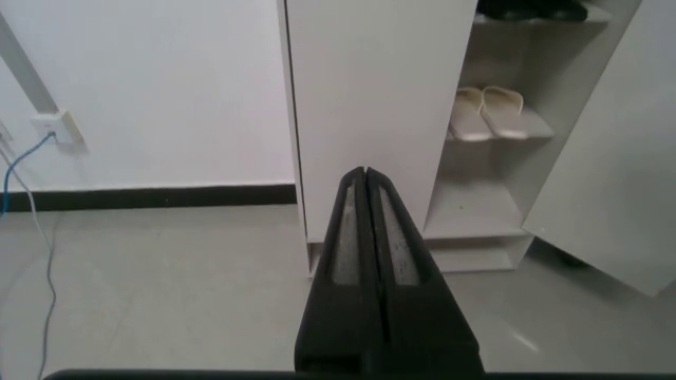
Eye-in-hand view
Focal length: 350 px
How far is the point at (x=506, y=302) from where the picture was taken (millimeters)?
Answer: 687 mm
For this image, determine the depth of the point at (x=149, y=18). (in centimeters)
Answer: 58.6 cm
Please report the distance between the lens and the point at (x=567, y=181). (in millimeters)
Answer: 546 mm
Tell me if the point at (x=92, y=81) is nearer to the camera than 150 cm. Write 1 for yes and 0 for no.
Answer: 1
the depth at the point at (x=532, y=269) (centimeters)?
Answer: 74.3 cm
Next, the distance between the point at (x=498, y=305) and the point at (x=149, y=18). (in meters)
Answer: 0.829 m
